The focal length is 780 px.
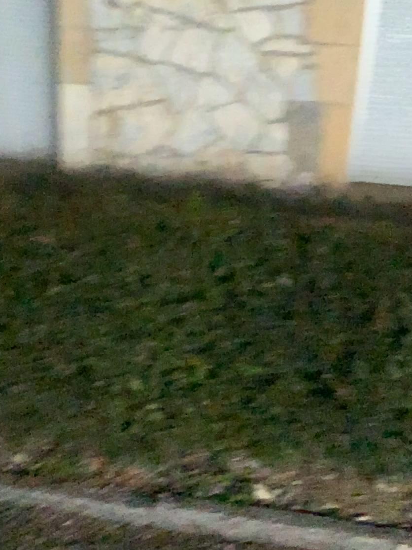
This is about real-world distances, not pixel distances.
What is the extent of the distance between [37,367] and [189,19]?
3.16 meters

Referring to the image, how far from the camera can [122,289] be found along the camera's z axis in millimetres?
2021

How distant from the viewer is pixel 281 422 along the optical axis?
2073 mm

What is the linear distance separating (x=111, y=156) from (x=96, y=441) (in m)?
2.94

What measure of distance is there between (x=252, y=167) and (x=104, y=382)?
2991 millimetres

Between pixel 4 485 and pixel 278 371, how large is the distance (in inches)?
34.4

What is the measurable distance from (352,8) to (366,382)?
324 cm

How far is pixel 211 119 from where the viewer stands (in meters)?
4.91

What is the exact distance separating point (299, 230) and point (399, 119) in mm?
2942

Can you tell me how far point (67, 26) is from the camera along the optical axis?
4826mm

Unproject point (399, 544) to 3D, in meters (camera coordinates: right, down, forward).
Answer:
(0.50, 0.69, 2.04)

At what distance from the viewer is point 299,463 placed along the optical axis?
7.15 ft

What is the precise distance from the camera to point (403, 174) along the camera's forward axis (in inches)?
185

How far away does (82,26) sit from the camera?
15.8 ft

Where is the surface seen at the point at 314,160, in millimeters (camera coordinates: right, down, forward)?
(683, -720, 4908)

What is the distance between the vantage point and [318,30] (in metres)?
4.68

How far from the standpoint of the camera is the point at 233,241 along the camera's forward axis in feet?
6.63

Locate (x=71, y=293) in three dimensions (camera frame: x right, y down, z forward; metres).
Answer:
(-0.36, 0.05, 2.07)
